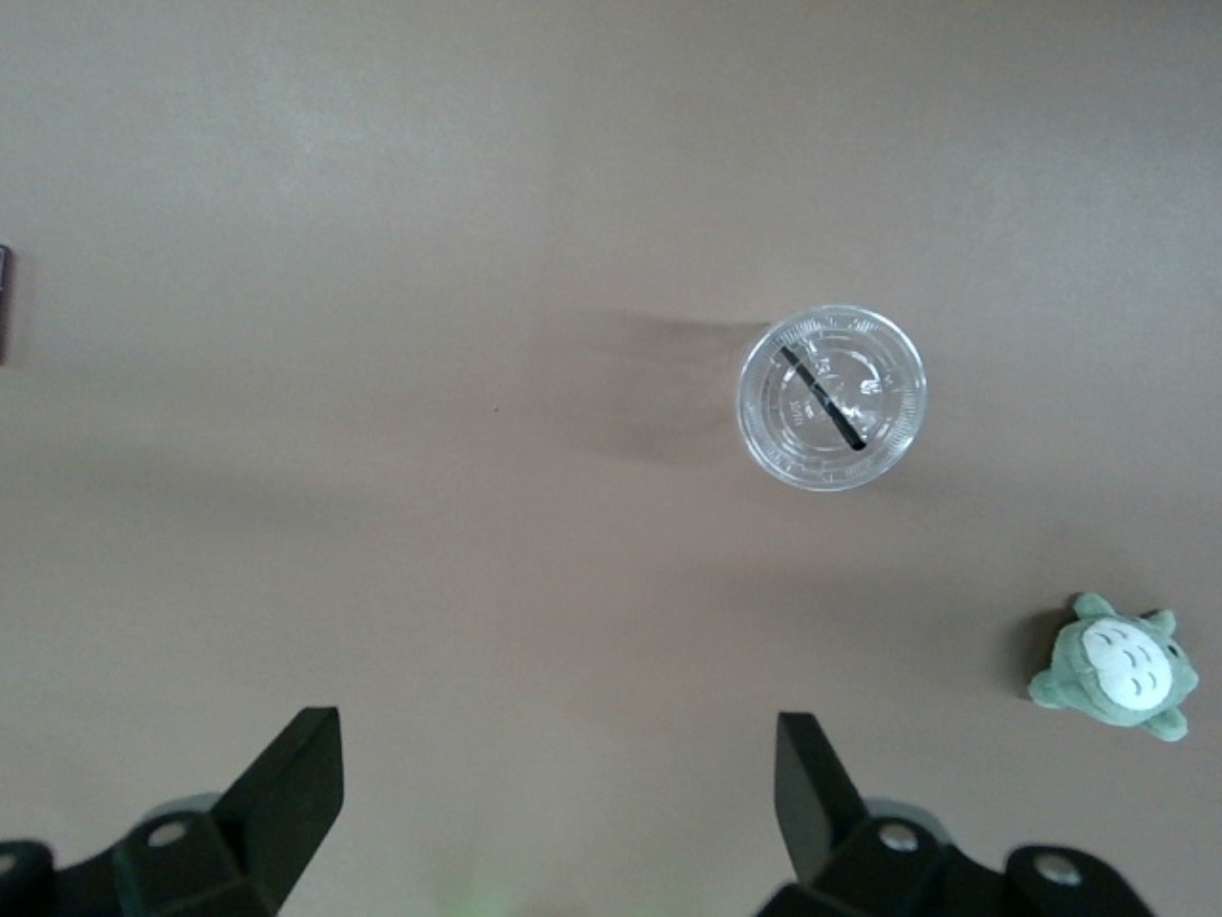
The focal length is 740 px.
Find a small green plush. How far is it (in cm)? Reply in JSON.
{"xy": [1117, 669], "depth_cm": 50.3}
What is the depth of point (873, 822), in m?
0.110
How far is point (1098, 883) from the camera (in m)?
0.093
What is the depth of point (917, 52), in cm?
47.1
